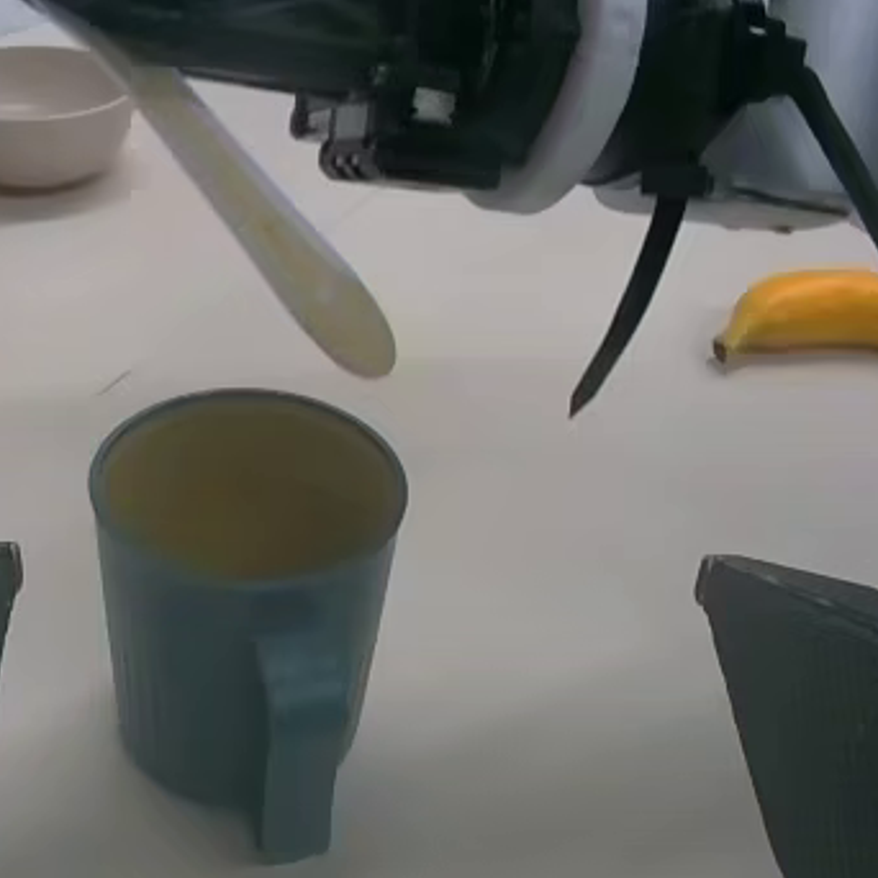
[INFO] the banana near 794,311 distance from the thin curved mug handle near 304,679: 34.9 centimeters.
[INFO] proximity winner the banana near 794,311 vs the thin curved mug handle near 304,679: The thin curved mug handle.
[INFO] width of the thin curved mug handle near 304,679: 1.9 centimeters.
